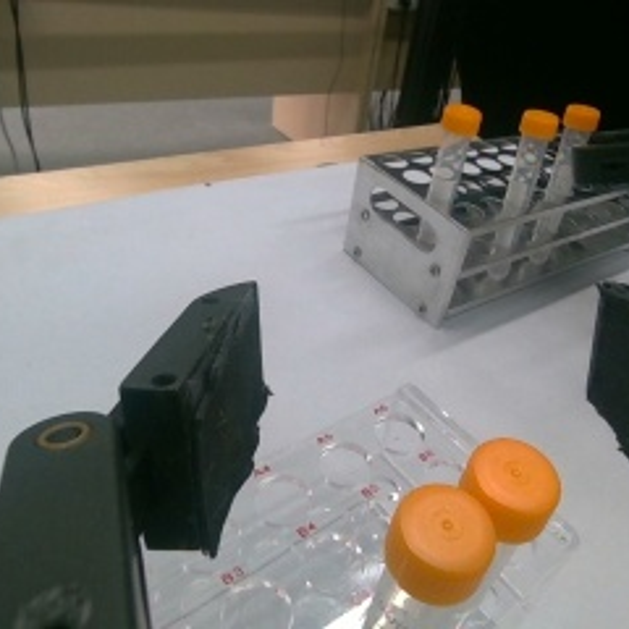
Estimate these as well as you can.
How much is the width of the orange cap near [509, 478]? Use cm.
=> 2.1cm or so.
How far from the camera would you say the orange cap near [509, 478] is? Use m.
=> 0.123m.
